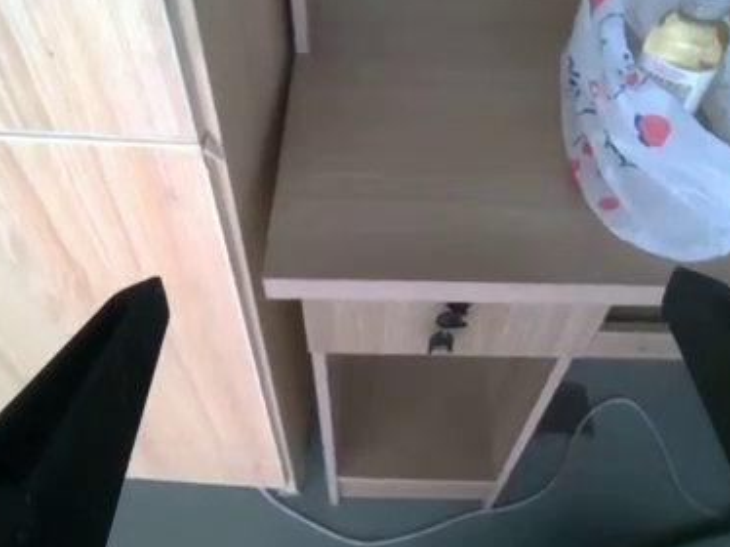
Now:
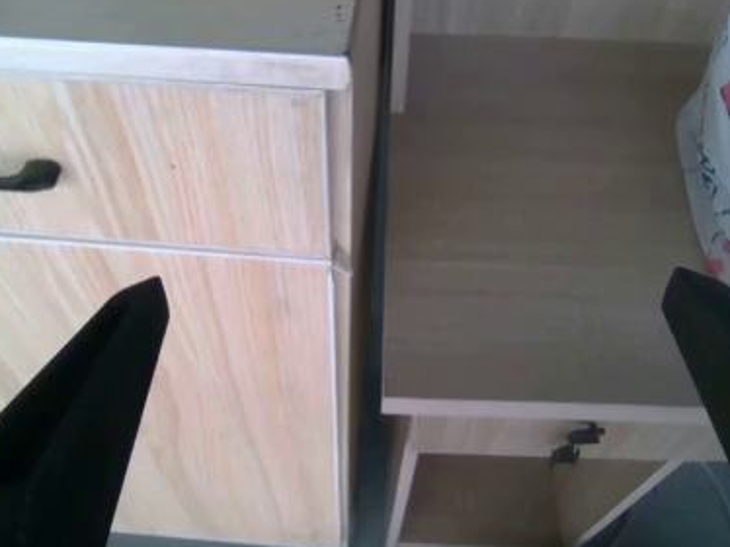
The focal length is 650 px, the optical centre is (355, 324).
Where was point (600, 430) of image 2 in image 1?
[461, 310]
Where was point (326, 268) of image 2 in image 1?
[197, 152]
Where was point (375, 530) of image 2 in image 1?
[319, 466]
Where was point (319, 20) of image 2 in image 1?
out of view
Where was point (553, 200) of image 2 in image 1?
[437, 122]
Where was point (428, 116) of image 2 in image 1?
[333, 55]
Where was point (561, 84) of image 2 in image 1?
[458, 28]
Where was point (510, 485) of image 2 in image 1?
[448, 425]
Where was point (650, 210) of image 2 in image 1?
[525, 129]
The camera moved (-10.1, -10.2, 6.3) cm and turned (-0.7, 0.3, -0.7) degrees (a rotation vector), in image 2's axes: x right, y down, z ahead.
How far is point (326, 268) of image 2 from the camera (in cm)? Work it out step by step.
Same point in image 1: (197, 152)
Lens distortion: small
Without the rotation = (197, 152) rotated by (0.7, -0.3, 0.7) degrees = (195, 141)
Parallax in x = 195 − 326 = -131 px
Pixels from centre = 195 − 355 = -160 px
Depth = (focal length × move right − pixels from centre × move ahead) ÷ parallax = (650 × (-10.1) − (-160) × 6.3) ÷ (-131) = (-6565 − (-1008)) ÷ (-131) = -5557 ÷ (-131) = 42.4 cm
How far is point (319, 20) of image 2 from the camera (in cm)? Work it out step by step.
Same point in image 1: out of view, so can't triangulate
Estimated depth ≈ 31.1 cm
